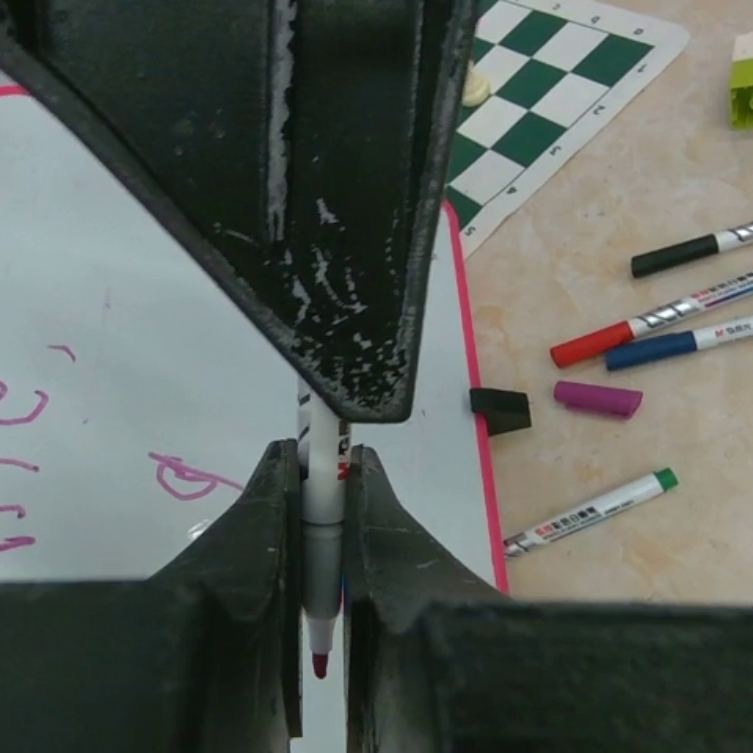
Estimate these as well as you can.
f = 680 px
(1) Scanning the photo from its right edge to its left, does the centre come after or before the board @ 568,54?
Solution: After
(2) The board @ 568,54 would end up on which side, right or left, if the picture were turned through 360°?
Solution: Right
